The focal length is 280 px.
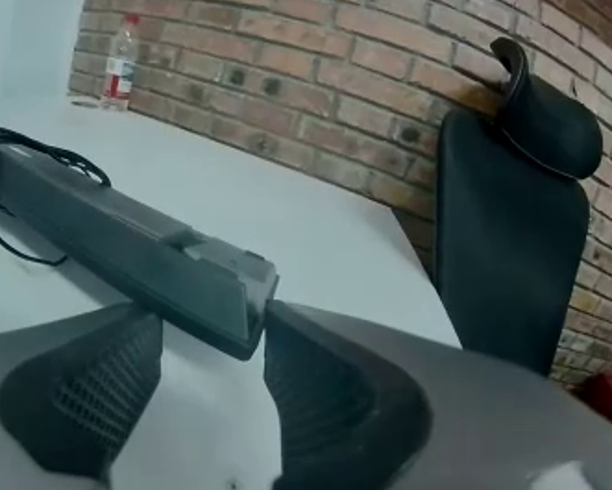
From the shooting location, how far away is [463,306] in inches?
14.38

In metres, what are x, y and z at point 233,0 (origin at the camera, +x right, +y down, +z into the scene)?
(-0.116, -0.490, 0.420)

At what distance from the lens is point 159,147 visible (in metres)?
0.394

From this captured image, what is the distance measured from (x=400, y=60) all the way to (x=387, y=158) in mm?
189

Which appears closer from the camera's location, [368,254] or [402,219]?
[368,254]

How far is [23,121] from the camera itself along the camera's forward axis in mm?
259

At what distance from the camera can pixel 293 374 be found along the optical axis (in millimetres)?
97

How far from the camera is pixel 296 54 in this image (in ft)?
1.544

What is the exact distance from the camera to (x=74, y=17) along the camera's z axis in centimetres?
40.0

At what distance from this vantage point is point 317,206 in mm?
431

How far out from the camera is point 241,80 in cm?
49.4

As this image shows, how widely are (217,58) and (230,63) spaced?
1.28 inches

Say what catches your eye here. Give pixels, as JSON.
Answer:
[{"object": "keyboard", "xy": [85, 217]}]

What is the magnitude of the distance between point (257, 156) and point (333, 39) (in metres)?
0.280

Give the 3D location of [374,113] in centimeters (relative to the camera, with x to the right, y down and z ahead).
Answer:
(14.2, -24.2, 51.5)

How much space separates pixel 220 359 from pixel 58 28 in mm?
837

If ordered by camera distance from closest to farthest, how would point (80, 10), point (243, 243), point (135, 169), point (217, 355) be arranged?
point (217, 355), point (243, 243), point (135, 169), point (80, 10)

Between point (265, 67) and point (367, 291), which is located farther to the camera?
point (265, 67)
